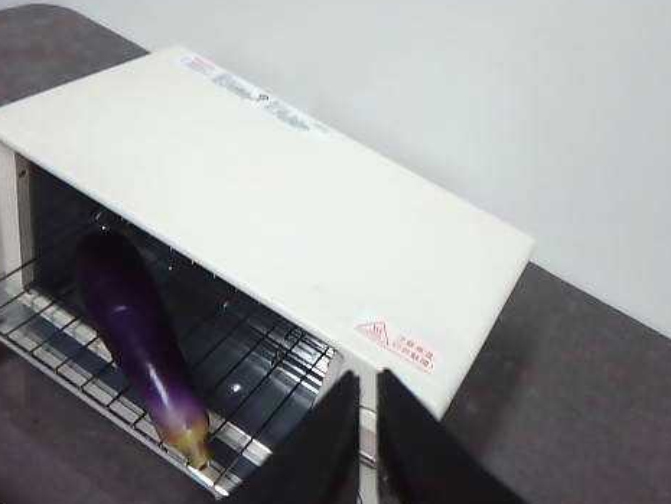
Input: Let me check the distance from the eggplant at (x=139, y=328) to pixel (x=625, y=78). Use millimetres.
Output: 540
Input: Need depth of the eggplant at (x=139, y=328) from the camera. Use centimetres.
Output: 44.8
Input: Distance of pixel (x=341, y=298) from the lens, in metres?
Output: 0.399
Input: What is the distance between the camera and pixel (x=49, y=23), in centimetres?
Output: 95.7
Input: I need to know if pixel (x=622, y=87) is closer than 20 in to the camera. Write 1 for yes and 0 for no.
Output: 0
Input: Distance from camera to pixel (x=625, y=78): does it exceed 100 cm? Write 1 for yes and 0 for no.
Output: 0
